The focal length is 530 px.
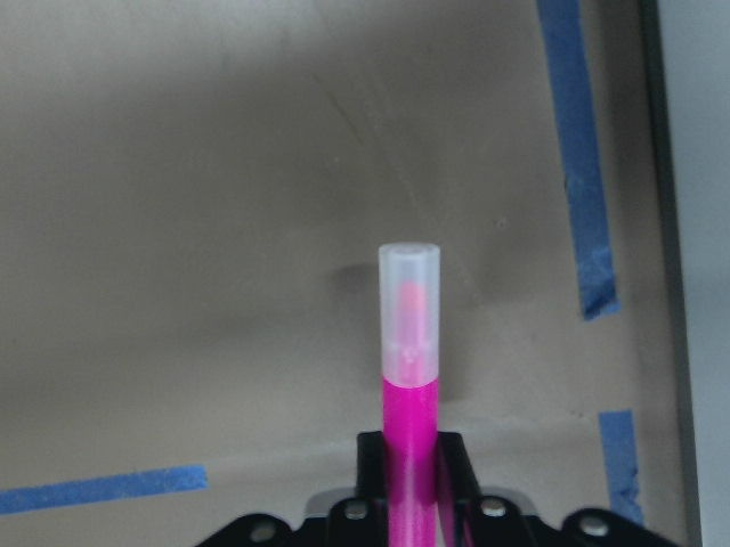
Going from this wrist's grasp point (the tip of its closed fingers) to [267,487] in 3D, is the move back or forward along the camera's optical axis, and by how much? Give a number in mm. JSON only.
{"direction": "forward", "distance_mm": 26}

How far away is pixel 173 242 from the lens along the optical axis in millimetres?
168

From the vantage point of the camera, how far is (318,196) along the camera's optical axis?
159mm

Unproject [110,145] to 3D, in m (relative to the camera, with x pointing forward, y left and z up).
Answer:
(0.162, 0.079, 0.040)

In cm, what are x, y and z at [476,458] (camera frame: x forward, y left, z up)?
(17.4, -3.6, -6.0)

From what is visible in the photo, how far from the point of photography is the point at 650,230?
0.150 metres

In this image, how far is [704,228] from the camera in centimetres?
13.9

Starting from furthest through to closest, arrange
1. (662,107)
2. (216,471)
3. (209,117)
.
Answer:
(216,471)
(209,117)
(662,107)

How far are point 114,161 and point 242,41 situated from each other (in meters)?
0.054

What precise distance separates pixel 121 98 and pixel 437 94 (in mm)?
94

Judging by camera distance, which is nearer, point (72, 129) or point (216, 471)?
point (72, 129)

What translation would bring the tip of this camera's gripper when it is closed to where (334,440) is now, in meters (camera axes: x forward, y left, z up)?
(0.018, 0.024, 0.002)

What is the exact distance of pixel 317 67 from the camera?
15.0 centimetres

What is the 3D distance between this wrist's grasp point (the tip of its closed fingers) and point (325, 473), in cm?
3.6

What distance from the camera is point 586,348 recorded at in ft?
0.528

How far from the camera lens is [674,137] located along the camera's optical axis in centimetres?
13.4

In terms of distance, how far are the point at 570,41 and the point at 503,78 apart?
0.019 meters

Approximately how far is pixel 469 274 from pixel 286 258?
0.056m

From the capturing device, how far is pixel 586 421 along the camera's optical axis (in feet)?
0.547

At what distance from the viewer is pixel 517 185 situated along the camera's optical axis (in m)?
0.152

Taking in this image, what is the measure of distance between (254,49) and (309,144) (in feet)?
0.099

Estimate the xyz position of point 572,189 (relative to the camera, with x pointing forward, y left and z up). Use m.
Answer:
(0.150, -0.058, 0.024)

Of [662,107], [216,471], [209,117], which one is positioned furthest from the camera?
[216,471]

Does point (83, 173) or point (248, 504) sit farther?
point (248, 504)

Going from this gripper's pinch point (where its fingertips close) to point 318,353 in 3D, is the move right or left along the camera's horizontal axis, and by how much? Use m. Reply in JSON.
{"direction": "left", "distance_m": 0.028}

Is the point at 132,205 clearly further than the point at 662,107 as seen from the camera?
Yes
